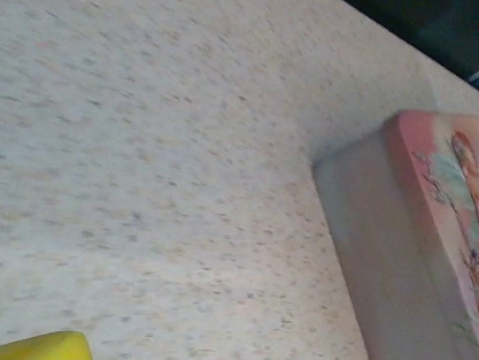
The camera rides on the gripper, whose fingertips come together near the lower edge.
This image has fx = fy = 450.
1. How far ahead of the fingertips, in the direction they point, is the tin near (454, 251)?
The forward offset of the tin near (454, 251) from the gripper's fingertips along the gripper's axis is 155 millimetres.
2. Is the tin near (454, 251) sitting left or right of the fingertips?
With the gripper as reference, the tin near (454, 251) sits to the right.
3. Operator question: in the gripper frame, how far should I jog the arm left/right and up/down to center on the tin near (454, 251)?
To center the tin near (454, 251) on the tool axis, the gripper moves 85 millimetres right and 79 millimetres down.
